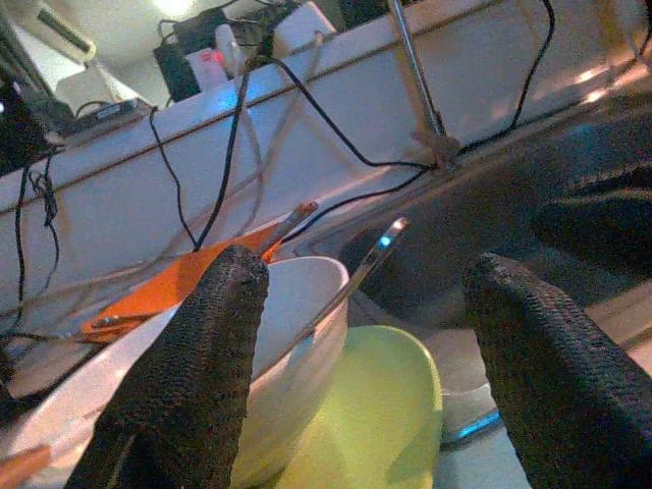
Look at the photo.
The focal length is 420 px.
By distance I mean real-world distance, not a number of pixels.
Kindly provide the distance between the spot at column 239, row 194 and the spot at column 8, row 223.
=> 29.1cm.
Which is nearer to us in this shot, the spot at column 246, row 249 or the spot at column 239, row 194?
=> The spot at column 246, row 249.
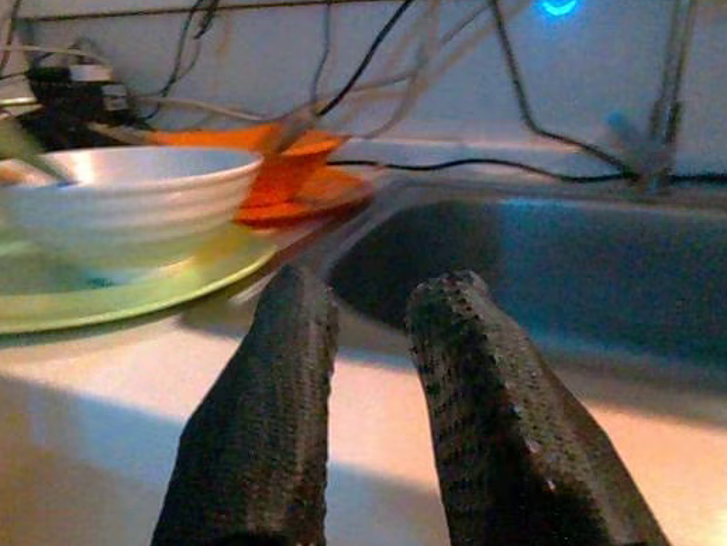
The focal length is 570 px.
Kindly provide the distance between the spot at column 7, row 316 and the orange plate at column 297, row 186.
=> 27.4cm.
Which is nearer to us in this shot, the orange plate at column 297, row 186 or the spot at column 672, row 445?
=> The spot at column 672, row 445.
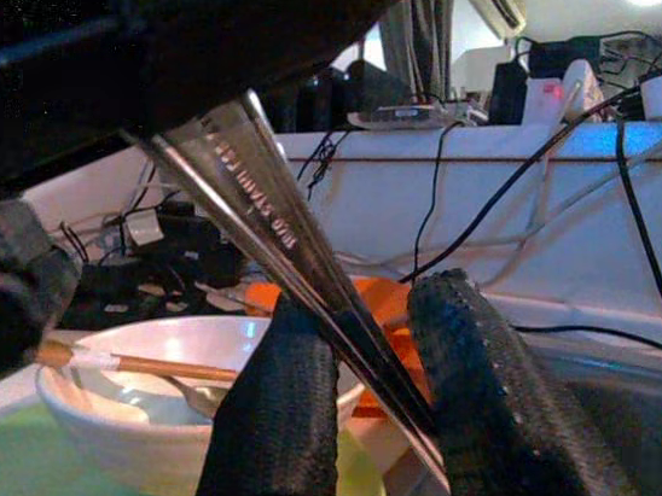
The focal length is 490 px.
Kindly provide the distance between the flat metal handle at column 271, row 225 and the spot at column 131, row 292.
=> 49.1cm.
Which is nearer to us in this shot, the spot at column 277, row 246 or the spot at column 564, row 229?
=> The spot at column 277, row 246.
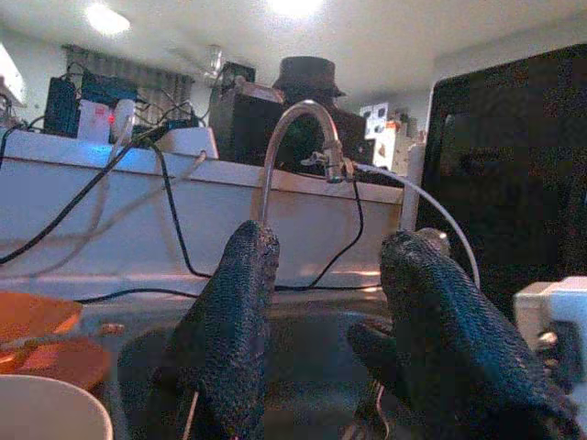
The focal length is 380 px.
Kindly provide the distance between the faucet at column 332, row 163 and the spot at column 252, row 247.
=> 38.4cm.
Which is nearer to us in this shot, the faucet at column 332, row 163 or the spot at column 459, row 174?
=> The faucet at column 332, row 163.
